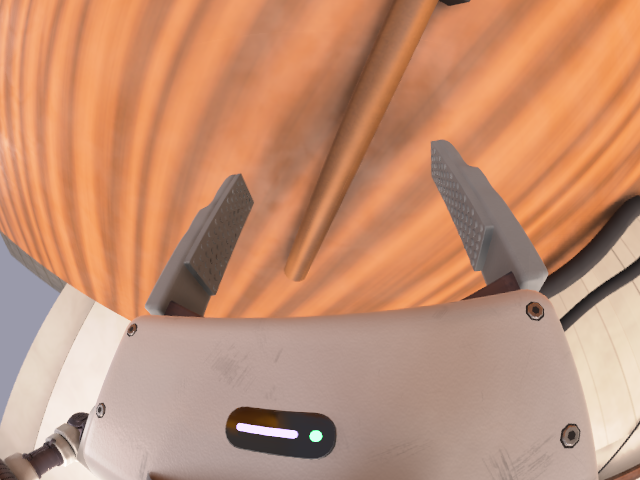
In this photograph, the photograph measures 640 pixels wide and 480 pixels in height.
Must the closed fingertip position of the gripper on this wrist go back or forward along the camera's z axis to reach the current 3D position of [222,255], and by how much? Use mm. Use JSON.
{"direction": "back", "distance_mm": 23}

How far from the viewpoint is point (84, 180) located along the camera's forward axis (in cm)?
20.0

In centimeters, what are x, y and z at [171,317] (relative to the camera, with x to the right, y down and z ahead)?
(-3.9, 2.0, 6.1)

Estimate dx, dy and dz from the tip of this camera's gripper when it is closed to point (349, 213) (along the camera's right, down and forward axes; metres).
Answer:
(0.015, 0.016, 0.069)

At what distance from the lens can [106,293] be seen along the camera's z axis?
0.355m

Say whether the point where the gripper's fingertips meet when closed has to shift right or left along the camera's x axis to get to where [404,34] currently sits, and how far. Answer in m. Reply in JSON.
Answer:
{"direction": "right", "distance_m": 0.034}

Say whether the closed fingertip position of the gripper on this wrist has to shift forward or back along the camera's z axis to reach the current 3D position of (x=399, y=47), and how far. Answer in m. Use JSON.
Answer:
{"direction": "back", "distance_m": 0.035}

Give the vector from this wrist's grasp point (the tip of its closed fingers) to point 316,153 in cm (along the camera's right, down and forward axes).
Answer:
(-1.1, -2.3, 3.6)

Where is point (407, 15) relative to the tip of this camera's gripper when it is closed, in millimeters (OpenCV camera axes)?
(35, -74, -47)

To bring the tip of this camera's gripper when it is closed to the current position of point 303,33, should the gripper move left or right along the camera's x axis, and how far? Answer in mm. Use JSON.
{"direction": "left", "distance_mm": 18}

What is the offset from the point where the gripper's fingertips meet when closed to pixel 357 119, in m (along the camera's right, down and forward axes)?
(0.013, -0.030, -0.004)

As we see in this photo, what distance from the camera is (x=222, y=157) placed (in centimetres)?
18.3

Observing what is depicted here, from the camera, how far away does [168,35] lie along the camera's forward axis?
11.9 cm

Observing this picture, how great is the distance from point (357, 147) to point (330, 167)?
0.073 ft

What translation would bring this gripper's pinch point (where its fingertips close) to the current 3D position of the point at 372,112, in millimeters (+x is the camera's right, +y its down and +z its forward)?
(21, -33, -8)

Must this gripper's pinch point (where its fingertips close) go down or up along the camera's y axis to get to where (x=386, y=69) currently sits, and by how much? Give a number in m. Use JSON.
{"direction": "up", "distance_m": 0.051}

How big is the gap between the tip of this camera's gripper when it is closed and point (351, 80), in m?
0.061

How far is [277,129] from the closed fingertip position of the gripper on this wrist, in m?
0.058

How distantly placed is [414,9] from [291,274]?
8.46 inches
